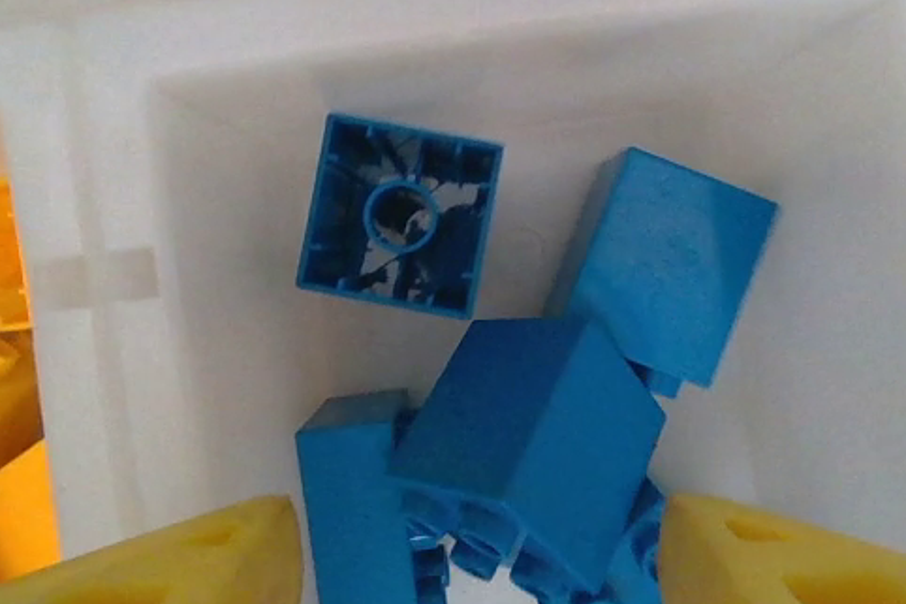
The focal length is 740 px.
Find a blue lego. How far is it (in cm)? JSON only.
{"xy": [405, 194], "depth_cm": 13.4}
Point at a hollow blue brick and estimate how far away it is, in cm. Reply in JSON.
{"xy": [527, 448], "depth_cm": 12.4}
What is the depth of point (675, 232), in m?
0.138
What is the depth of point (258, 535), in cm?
8.0
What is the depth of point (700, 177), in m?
0.138
